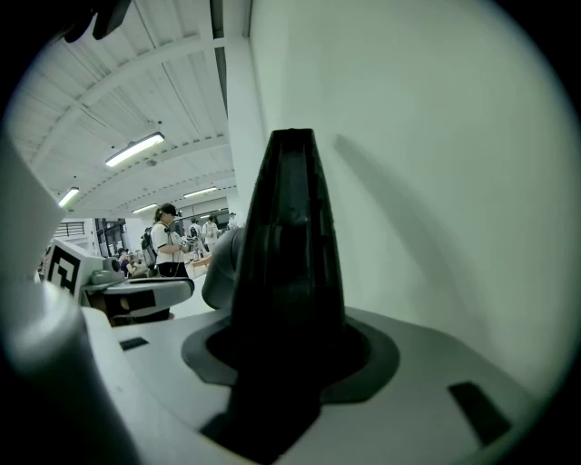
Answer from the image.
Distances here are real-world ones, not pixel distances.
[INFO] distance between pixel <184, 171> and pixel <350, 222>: 428.9 cm
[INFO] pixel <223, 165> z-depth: 332.3 cm
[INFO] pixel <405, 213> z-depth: 11.2 cm
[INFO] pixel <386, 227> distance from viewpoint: 14.0 cm
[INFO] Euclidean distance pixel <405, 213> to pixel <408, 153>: 5.8 cm
